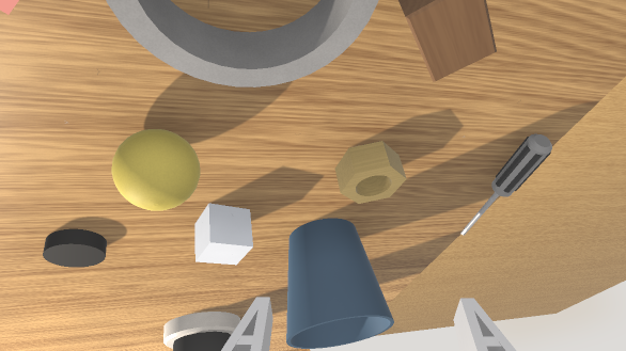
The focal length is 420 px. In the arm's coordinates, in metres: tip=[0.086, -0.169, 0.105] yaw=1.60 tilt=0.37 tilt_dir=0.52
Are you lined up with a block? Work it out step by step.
Block: at (442, 4)
Where the gripper would land: (304, 40)
Gap right in the picture ≈ 0.045 m
Gap up in the picture ≈ 0.039 m
Picture right, in the arm's axes = (cos(yaw), sin(yaw)) = (cos(1.60), sin(1.60)) = (-0.029, 1.000)
Picture up, in the arm's axes = (-sin(yaw), cos(yaw)) = (-1.000, -0.029)
Move = gap right × picture right + gap up × picture up = 0.045 × (-0.029, 1.000) + 0.039 × (-1.000, -0.029) = (-0.040, 0.044) m
New position = tip + move = (0.086, -0.169) + (-0.040, 0.044) = (0.046, -0.125) m
Distance to move = √((-0.040)² + 0.044²) = 0.059 m
Lined up (within 0.02 m)? 0.059 ≥ 0.02, so no
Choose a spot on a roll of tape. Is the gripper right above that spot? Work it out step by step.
Roll of tape: at (234, 48)
Where the gripper would land: (304, 40)
Gap right in the picture ≈ -0.031 m
Gap up in the picture ≈ 0.009 m
Picture right, in the arm's axes = (cos(yaw), sin(yaw)) = (cos(1.60), sin(1.60)) = (-0.029, 1.000)
Picture up, in the arm's axes = (-sin(yaw), cos(yaw)) = (-1.000, -0.029)
Move = gap right × picture right + gap up × picture up = -0.031 × (-0.029, 1.000) + 0.009 × (-1.000, -0.029) = (-0.008, -0.031) m
New position = tip + move = (0.086, -0.169) + (-0.008, -0.031) = (0.078, -0.200) m
Distance to move = √((-0.008)² + (-0.031)²) = 0.032 m
Lined up (within 0.02 m)? 0.032 ≥ 0.02, so no
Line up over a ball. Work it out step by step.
Ball: at (156, 170)
Where the gripper would land: (304, 40)
Gap right in the picture ≈ -0.079 m
Gap up in the picture ≈ -0.038 m
Picture right, in the arm's axes = (cos(yaw), sin(yaw)) = (cos(1.60), sin(1.60)) = (-0.029, 1.000)
Picture up, in the arm's axes = (-sin(yaw), cos(yaw)) = (-1.000, -0.029)
Move = gap right × picture right + gap up × picture up = -0.079 × (-0.029, 1.000) + (-0.038) × (-1.000, -0.029) = (0.040, -0.078) m
New position = tip + move = (0.086, -0.169) + (0.040, -0.078) = (0.126, -0.247) m
Distance to move = √(0.040² + (-0.078)²) = 0.088 m
Lined up to begin with (within 0.02 m)? 0.088 ≥ 0.02, so no
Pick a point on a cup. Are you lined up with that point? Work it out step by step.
Cup: at (331, 287)
Where the gripper would land: (304, 40)
Gap right in the picture ≈ 0.001 m
Gap up in the picture ≈ -0.166 m
Picture right, in the arm's axes = (cos(yaw), sin(yaw)) = (cos(1.60), sin(1.60)) = (-0.029, 1.000)
Picture up, in the arm's axes = (-sin(yaw), cos(yaw)) = (-1.000, -0.029)
Move = gap right × picture right + gap up × picture up = 0.001 × (-0.029, 1.000) + (-0.166) × (-1.000, -0.029) = (0.166, 0.006) m
New position = tip + move = (0.086, -0.169) + (0.166, 0.006) = (0.252, -0.163) m
Distance to move = √(0.166² + 0.006²) = 0.166 m
Lined up (within 0.02 m)? 0.166 ≥ 0.02, so no
